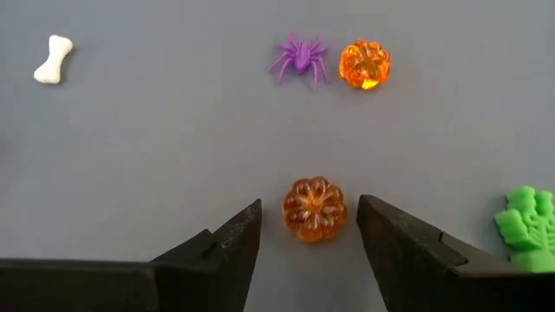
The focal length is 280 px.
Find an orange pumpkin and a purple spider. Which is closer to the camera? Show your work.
Orange pumpkin: at (316, 209), depth ≈ 10.3 cm
Purple spider: at (298, 57), depth ≈ 13.2 cm
Compare the depths: 10.3 < 13.2
Closer to the camera: orange pumpkin
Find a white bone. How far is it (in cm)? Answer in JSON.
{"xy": [50, 60], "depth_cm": 12.8}
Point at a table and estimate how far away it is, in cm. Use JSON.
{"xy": [156, 148], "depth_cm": 11.7}
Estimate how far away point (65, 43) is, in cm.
13.2
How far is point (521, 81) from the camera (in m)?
0.135
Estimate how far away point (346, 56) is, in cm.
12.9
